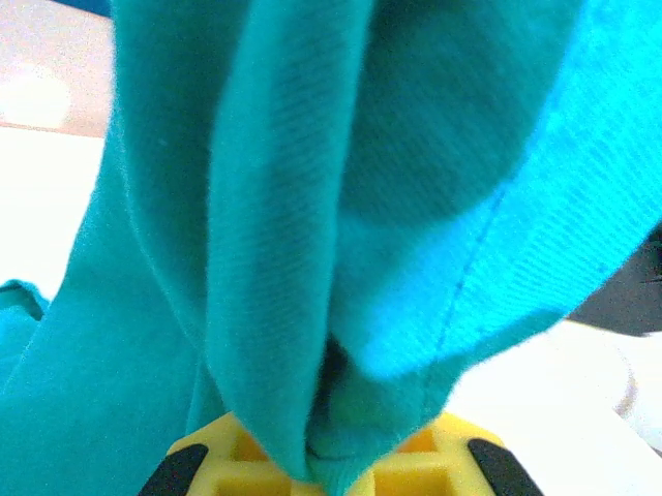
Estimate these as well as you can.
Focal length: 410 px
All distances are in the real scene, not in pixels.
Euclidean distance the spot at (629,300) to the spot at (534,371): 461 mm
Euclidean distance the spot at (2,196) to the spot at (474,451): 414 mm
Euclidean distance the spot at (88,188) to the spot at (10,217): 78 mm
